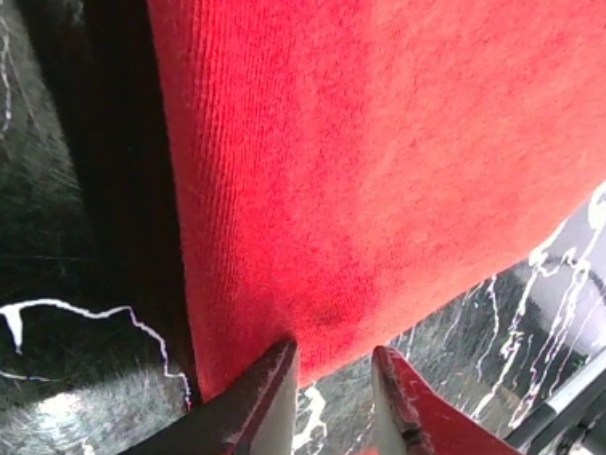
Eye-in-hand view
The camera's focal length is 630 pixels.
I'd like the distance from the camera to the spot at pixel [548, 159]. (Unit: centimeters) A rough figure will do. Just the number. 18
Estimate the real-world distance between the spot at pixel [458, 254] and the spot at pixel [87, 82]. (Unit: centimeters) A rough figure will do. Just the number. 12
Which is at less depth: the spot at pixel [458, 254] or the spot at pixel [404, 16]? spot at pixel [404, 16]
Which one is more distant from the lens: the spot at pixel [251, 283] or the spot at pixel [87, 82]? spot at pixel [251, 283]
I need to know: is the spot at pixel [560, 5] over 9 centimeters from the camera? Yes
